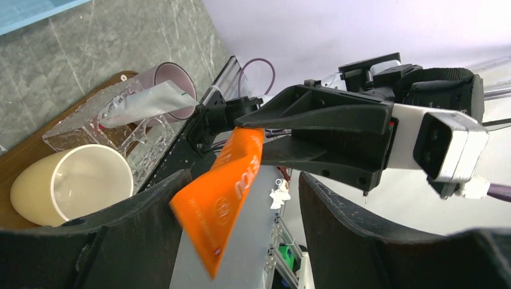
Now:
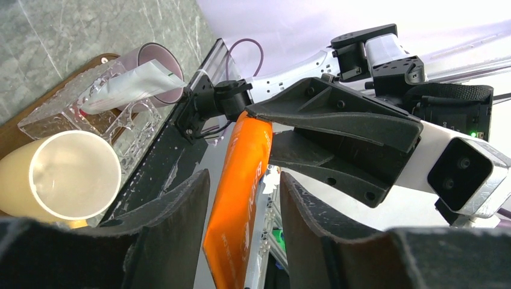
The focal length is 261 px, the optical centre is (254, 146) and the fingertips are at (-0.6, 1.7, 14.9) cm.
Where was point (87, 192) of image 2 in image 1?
[101, 202]
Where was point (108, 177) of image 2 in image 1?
[120, 188]
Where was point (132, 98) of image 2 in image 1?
[147, 114]
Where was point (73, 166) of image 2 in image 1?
[89, 177]
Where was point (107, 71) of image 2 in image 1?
[126, 89]
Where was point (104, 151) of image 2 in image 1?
[118, 163]
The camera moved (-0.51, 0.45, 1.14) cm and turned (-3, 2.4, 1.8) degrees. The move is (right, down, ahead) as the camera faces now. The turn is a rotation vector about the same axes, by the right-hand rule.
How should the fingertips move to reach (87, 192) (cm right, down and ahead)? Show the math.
In image 1: (101, 202)
Lens distortion: small
Without the rotation = (101, 202) rotated by (3, -2.4, -1.8) degrees = (89, 194)
Disparity in x = 89 - 87 = 2 px, too small to triangulate
Estimated depth ≈ 27.1 cm
Right of the camera ≈ -17.6 cm
Down from the camera ≈ 4.9 cm
Offset = (right, down, depth) - fingertips = (-17.6, 4.9, 27.1) - (-0.6, 1.7, 14.9) = (-17.0, 3.2, 12.2) cm
Between the fingers? no
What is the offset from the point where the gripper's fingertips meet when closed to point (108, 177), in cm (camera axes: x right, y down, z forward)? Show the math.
In image 1: (120, 188)
Lens distortion: small
Without the rotation = (120, 188) rotated by (3, -2.4, -1.8) degrees = (108, 179)
Disparity in y = 179 - 177 = 2 px, too small to triangulate
Estimated depth ≈ 26.9 cm
Right of the camera ≈ -15.3 cm
Down from the camera ≈ 3.3 cm
Offset = (right, down, depth) - fingertips = (-15.3, 3.3, 26.9) - (-0.6, 1.7, 14.9) = (-14.7, 1.6, 12.0) cm
Between the fingers? no
